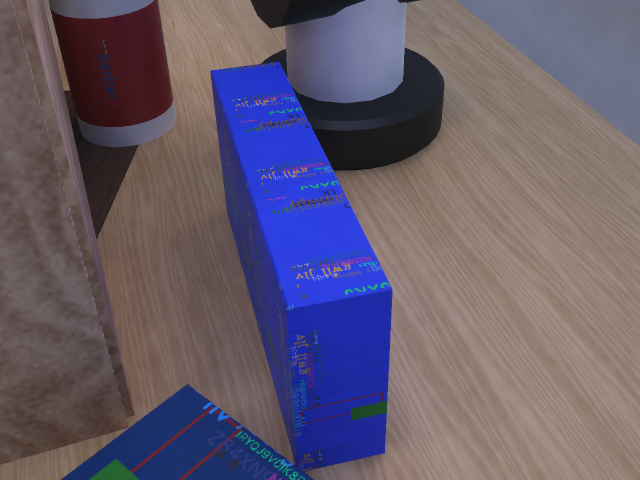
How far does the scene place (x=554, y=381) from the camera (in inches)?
13.31

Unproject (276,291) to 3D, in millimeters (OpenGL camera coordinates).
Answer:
(-15, -18, -268)

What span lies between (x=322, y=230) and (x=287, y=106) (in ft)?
0.324

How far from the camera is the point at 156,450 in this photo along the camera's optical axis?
27.7cm

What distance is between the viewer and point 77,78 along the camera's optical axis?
1.587 feet

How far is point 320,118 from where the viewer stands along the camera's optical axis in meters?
0.461

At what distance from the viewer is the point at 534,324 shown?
367 mm

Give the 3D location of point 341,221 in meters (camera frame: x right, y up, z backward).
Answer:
(0.008, 0.007, -0.285)

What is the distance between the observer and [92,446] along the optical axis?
12.43 inches

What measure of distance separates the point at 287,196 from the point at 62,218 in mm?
86

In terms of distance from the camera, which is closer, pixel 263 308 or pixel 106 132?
pixel 263 308

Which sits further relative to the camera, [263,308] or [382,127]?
[382,127]

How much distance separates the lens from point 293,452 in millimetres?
304

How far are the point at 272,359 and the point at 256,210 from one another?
7.0cm

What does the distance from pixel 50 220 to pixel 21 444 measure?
10.8 cm

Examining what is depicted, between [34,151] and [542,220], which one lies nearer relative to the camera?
[34,151]

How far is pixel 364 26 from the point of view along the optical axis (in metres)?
0.448
